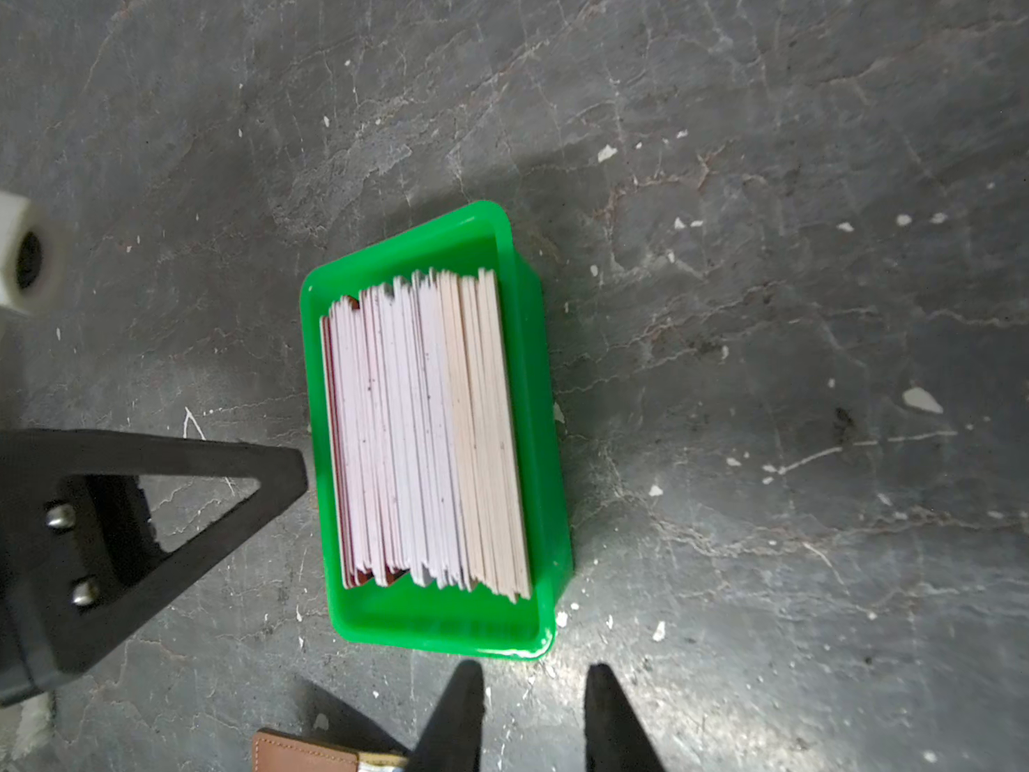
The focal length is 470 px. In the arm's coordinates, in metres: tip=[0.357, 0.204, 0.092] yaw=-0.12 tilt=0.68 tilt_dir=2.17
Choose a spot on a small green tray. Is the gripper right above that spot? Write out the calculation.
Small green tray: pixel (449, 620)
Where the gripper would land: (635, 575)
Error right in the image ≈ -0.056 m
Error up in the image ≈ -0.013 m
Image right, in the arm's axes = (cos(yaw), sin(yaw)) = (cos(-0.12), sin(-0.12)) = (0.993, -0.120)
Image up, in the arm's axes = (-sin(yaw), cos(yaw)) = (0.120, 0.993)
Move = error right × image right + error up × image up = -0.056 × (0.993, -0.120) + (-0.013) × (0.120, 0.993) = (-0.057, -0.006) m
Target = tip + move = (0.357, 0.204) + (-0.057, -0.006) = (0.300, 0.198) m
Length of the move = √((-0.057)² + (-0.006)²) = 0.057 m
Lined up (within 0.02 m)? 0.057 ≥ 0.02, so no
